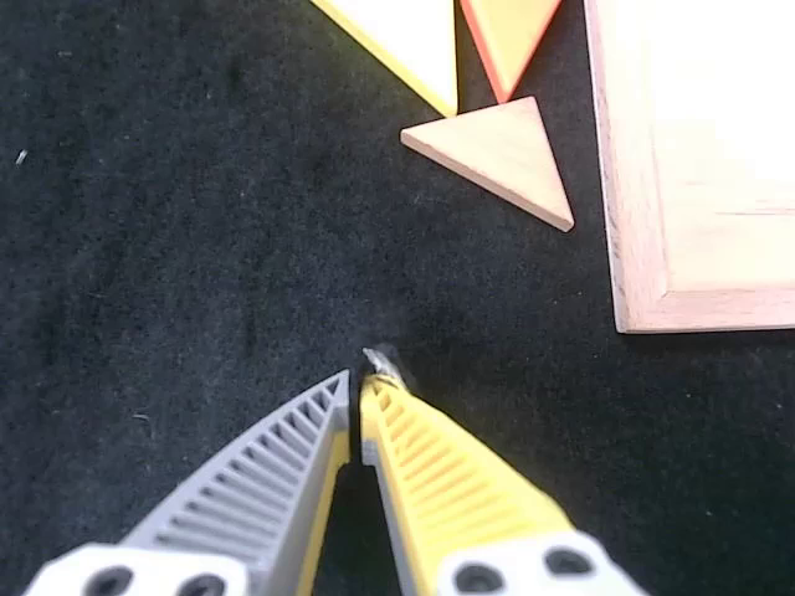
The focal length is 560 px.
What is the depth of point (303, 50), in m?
0.150
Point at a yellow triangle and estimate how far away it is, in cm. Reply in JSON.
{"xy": [410, 34], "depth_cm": 14.3}
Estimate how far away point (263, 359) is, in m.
0.140
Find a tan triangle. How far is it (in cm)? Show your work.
Location: (495, 145)
Opposite edges: (482, 187), (532, 96)
Apparent span = sqrt((532 - 482)^2 + (187 - 96)^2) = 104 px
Actual span ≈ 2.6 cm
Distance from the camera = focal length * actual span / apparent span = 560 * 2.6 / 104 = 14.0 cm
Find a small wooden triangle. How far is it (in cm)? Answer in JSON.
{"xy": [506, 27], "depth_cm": 14.2}
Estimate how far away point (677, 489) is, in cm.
13.3
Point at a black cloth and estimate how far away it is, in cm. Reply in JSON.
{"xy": [221, 220], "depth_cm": 14.4}
